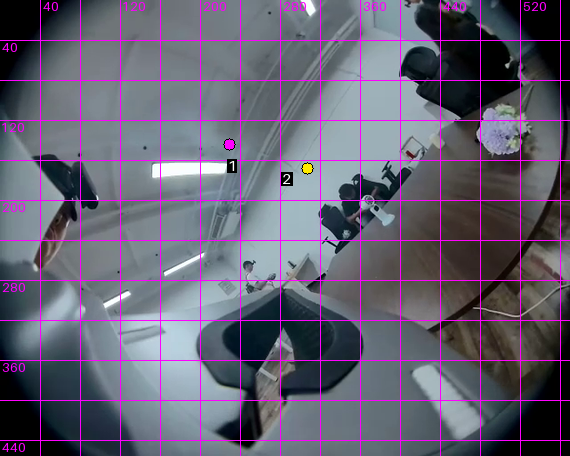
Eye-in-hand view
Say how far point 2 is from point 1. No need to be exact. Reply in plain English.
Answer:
Going straight from point 2 to point 1 covers 1.9 meters.
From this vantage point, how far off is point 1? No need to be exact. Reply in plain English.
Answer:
From the viewpoint of this photo, point 1 is 2.8 meters away.
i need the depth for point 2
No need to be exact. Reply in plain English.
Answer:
From where the picture was taken, point 2 is about 2.8 meters away.
